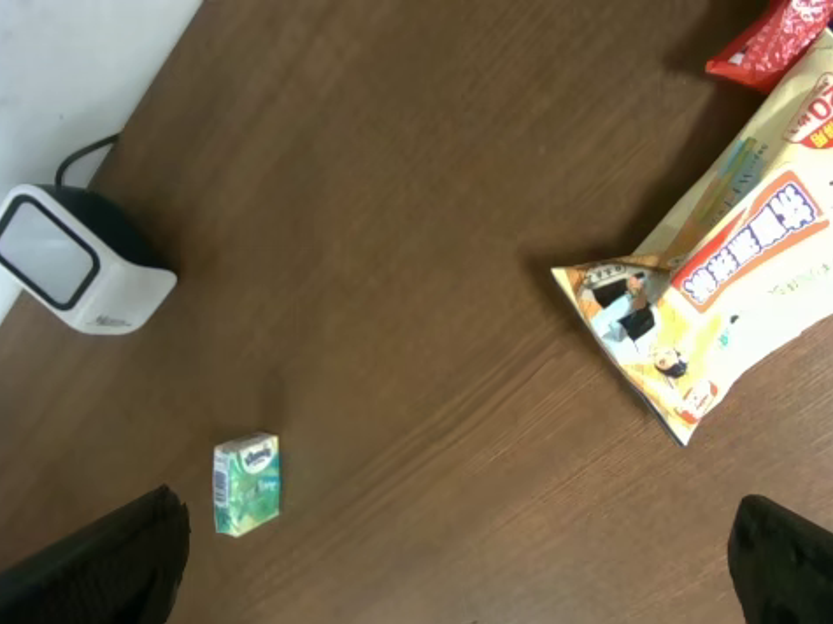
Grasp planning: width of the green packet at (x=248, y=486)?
roughly 5.9cm
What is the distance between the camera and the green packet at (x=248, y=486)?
That's 47.3cm.
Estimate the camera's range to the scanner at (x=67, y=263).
That's 47.1cm.
